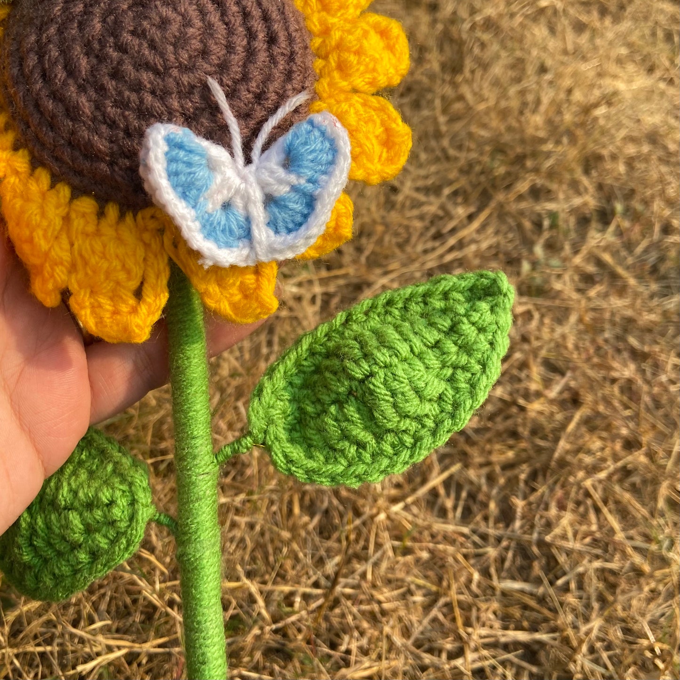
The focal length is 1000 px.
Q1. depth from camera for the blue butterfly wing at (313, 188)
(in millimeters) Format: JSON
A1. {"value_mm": 309}

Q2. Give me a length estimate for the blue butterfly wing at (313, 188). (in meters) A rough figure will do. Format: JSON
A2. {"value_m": 0.05}

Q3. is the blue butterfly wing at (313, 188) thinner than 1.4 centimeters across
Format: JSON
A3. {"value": false}

